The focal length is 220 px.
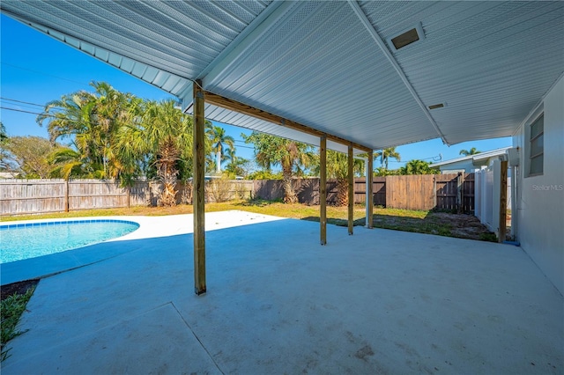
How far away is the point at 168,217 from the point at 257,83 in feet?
23.8

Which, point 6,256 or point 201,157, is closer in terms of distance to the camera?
point 201,157

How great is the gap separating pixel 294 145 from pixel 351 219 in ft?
23.0

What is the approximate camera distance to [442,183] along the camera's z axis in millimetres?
9109

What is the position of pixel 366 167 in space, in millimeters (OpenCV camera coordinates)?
(2581, -608, 6773)

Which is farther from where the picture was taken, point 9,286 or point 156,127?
point 156,127

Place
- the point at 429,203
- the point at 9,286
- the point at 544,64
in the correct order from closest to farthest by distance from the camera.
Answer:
the point at 544,64
the point at 9,286
the point at 429,203

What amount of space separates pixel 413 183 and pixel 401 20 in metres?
9.50

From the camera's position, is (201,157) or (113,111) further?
(113,111)

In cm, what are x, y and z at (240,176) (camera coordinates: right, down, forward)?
(-466, -123, 2458)

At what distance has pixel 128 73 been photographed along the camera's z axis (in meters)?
2.41

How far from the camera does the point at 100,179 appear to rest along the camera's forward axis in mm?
10430

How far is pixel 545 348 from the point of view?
5.36 ft

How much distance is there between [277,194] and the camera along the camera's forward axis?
14.4 m

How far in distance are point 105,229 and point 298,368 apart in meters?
8.68

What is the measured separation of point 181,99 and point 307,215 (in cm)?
688

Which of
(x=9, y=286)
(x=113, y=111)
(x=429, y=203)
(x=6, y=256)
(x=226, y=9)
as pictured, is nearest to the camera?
(x=226, y=9)

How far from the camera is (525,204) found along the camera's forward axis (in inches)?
154

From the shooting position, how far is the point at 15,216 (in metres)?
8.38

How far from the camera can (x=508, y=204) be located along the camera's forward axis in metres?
8.68

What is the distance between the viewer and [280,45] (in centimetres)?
192

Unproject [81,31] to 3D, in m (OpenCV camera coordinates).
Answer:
(-1.54, -1.20, 1.69)

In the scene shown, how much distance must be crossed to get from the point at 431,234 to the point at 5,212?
48.2 feet
